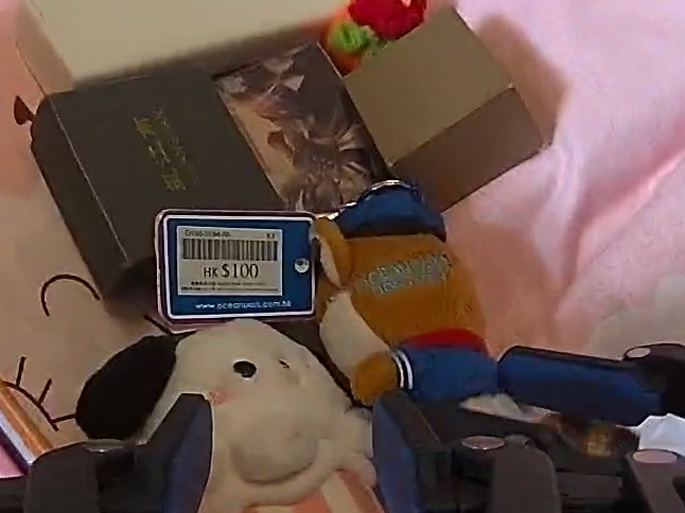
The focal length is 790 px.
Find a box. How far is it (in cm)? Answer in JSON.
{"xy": [443, 110], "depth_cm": 30.0}
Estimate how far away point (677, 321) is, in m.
0.283
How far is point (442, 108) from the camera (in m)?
0.300
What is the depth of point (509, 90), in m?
0.291
